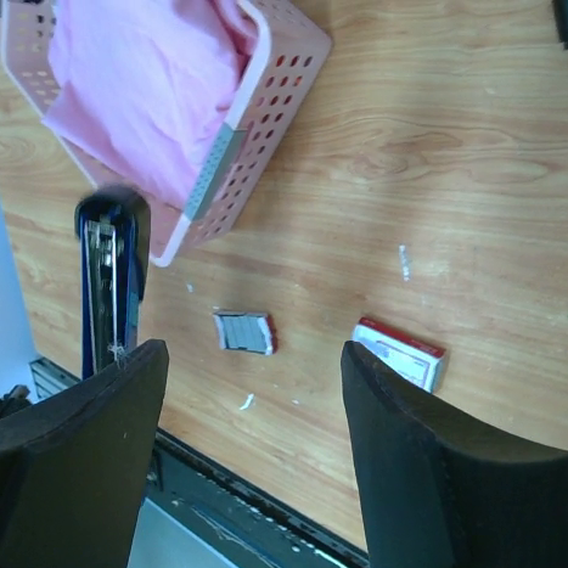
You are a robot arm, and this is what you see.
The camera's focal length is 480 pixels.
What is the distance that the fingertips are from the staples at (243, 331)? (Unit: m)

about 0.315 m

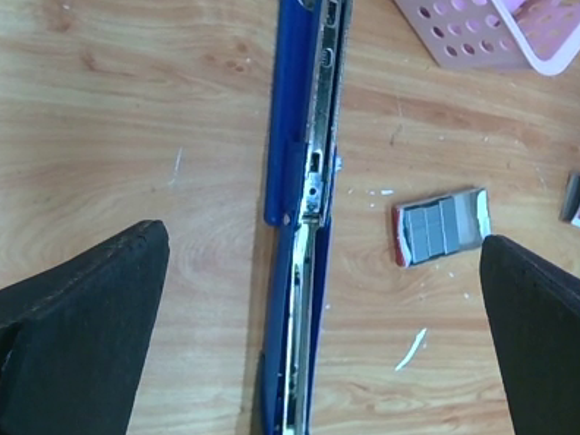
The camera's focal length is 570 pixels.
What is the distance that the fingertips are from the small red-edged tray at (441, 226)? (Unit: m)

about 0.235 m

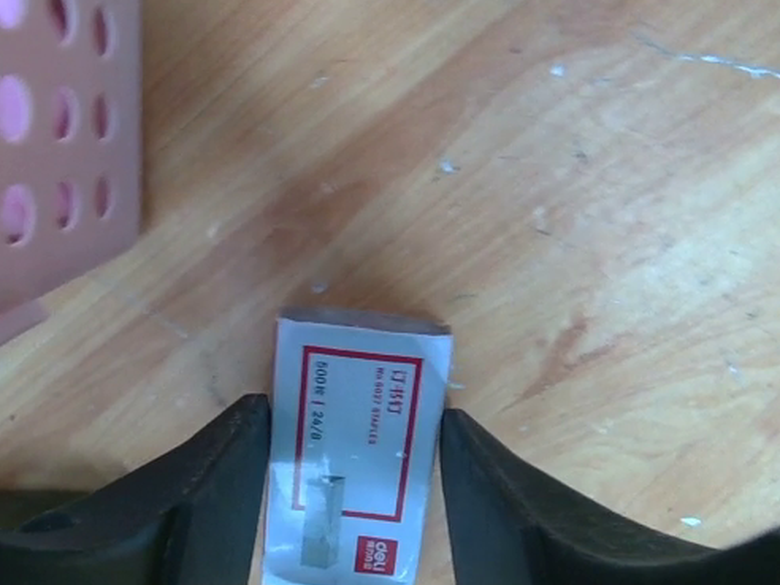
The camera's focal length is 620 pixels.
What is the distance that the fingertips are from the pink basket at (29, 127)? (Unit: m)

about 0.090 m

